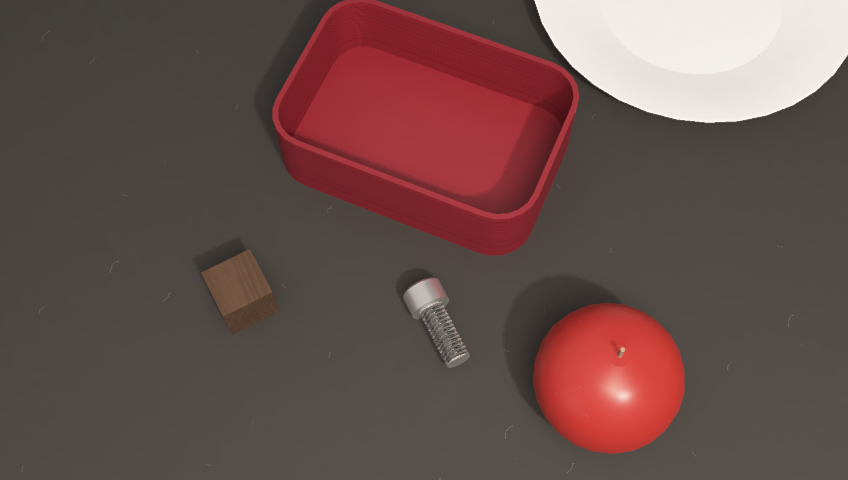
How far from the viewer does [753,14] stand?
745mm

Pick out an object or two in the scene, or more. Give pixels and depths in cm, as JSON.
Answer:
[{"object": "cube", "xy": [240, 291], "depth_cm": 62.8}]

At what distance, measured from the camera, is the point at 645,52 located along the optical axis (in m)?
0.732

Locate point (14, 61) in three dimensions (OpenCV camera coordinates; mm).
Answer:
(-284, -124, 735)

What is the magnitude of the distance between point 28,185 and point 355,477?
0.954ft

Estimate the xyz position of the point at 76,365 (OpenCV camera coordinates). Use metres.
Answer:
(-0.211, 0.076, 0.642)

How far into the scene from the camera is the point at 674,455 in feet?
2.029

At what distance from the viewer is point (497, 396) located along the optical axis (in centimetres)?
63.4

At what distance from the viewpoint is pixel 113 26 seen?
747mm

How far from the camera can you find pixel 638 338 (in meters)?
0.569

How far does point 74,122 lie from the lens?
0.714 meters

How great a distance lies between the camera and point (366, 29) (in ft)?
2.352

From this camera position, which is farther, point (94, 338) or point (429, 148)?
point (429, 148)

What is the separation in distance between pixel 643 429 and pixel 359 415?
16.8 centimetres

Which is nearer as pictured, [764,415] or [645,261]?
[764,415]

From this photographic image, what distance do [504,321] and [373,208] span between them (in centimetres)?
11.1

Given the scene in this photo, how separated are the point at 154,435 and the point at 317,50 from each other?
0.263 m

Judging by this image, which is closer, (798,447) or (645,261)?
(798,447)
